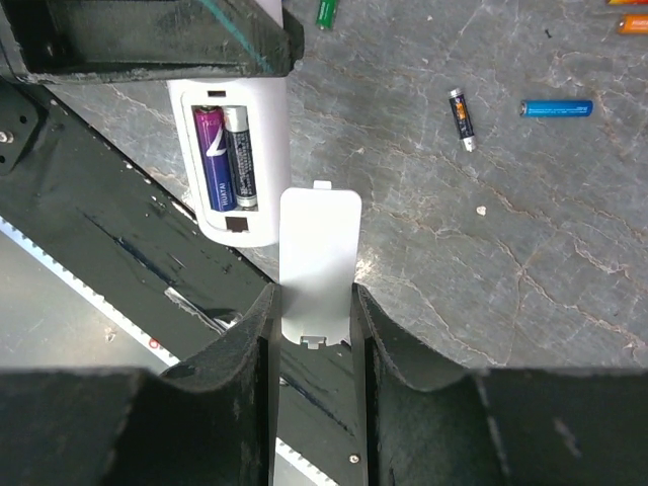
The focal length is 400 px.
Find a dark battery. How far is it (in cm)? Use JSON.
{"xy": [458, 101], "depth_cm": 26.3}
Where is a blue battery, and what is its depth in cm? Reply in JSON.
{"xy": [534, 108], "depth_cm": 25.8}
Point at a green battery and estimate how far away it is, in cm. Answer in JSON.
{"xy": [322, 25], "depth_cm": 26.5}
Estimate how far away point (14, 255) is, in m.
0.348
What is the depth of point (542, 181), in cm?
27.8
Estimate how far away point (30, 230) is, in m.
0.339
